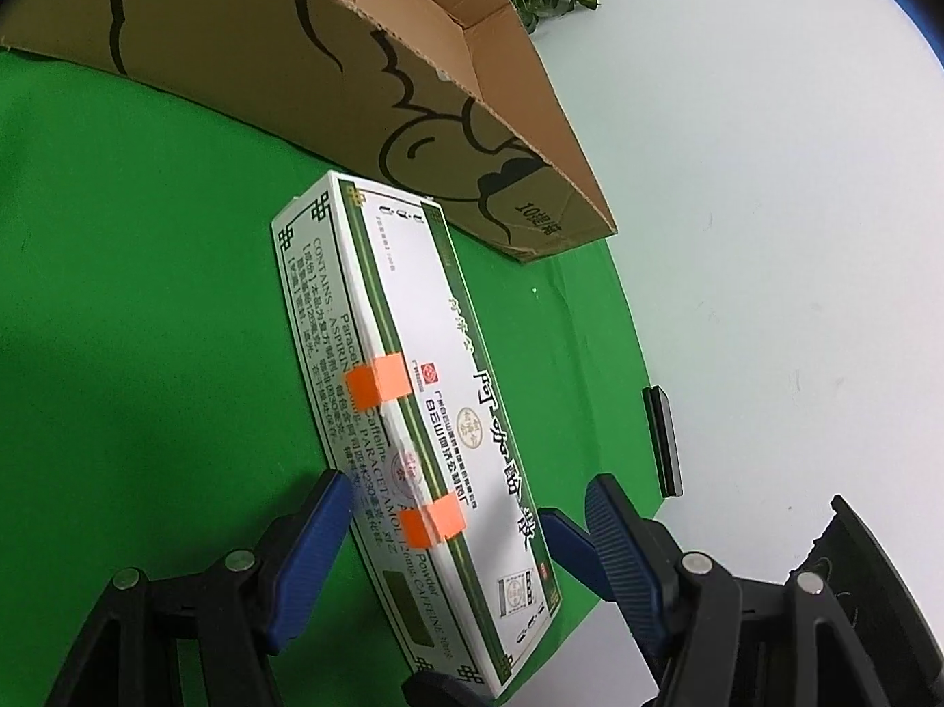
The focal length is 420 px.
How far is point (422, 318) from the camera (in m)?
0.130
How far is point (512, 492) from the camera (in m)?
0.144
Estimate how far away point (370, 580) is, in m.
0.127
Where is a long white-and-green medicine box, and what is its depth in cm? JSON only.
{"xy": [424, 439], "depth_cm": 11.5}
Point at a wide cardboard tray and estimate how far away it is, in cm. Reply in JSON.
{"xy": [328, 29], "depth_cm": 9.6}
